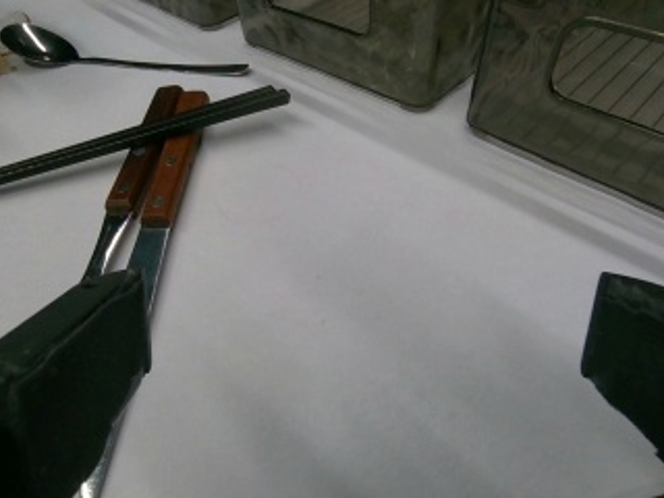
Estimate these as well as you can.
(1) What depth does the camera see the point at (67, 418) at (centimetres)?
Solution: 6.2 cm
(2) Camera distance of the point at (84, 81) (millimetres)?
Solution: 289 mm
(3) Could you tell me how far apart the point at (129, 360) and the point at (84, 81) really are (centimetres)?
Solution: 27.7 cm
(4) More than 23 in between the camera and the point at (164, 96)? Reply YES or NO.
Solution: NO
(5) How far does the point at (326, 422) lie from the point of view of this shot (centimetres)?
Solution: 13.7 cm
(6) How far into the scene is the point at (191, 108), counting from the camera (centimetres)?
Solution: 22.3 cm
